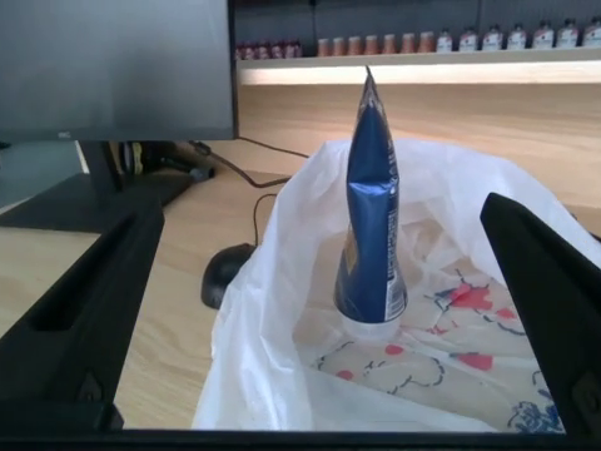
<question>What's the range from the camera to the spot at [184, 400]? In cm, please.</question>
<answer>Roughly 30.4cm from the viewpoint.</answer>
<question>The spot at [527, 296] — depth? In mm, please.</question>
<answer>Roughly 98mm.</answer>
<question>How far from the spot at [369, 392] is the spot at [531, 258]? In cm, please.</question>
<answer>Somewhere around 22.3cm.</answer>
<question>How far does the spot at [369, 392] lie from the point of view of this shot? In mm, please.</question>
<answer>It's about 291mm away.</answer>
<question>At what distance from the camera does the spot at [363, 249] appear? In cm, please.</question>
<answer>The camera is 28.5cm from the spot at [363, 249].</answer>
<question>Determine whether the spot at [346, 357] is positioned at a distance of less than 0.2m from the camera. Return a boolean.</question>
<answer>false</answer>
